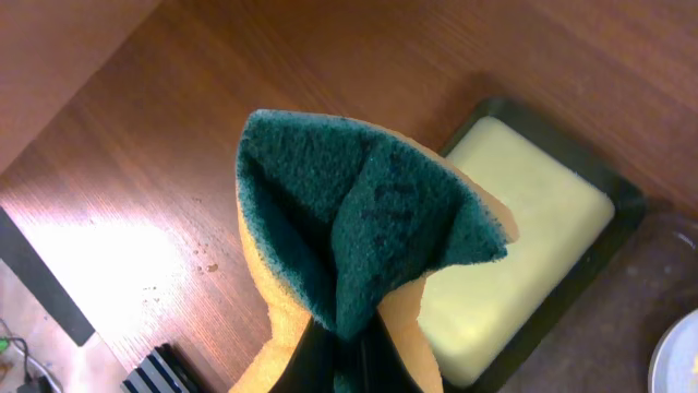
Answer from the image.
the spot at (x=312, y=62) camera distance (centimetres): 45.5
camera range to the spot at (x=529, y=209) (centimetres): 37.9
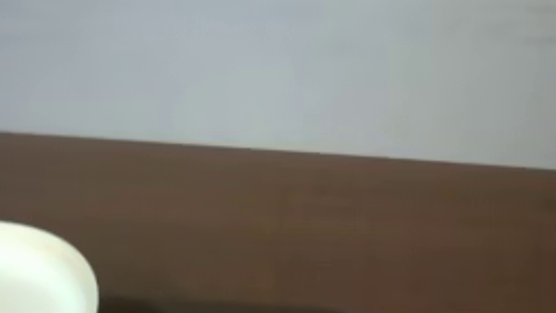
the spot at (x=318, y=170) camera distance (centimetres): 60.2
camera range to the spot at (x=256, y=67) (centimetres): 62.6
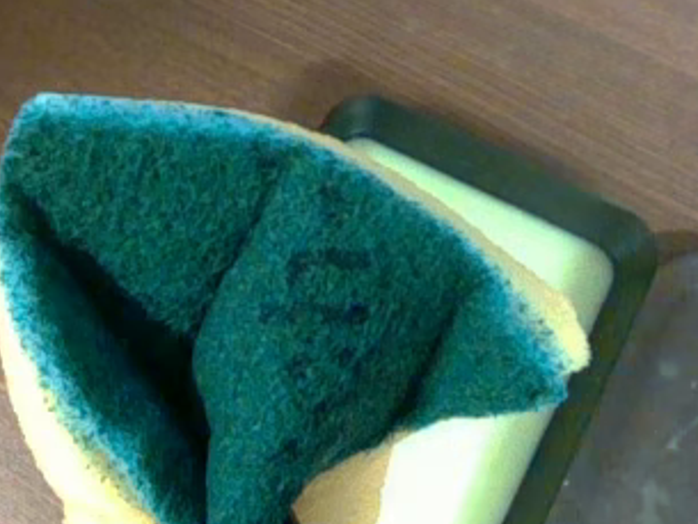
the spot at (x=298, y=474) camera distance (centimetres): 8.3
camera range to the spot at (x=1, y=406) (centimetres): 39.5
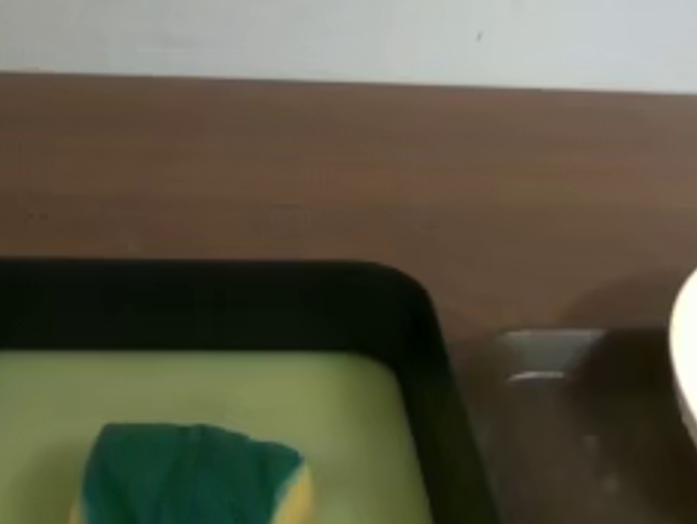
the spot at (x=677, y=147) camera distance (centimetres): 58.7
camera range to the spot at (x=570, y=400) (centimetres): 38.5
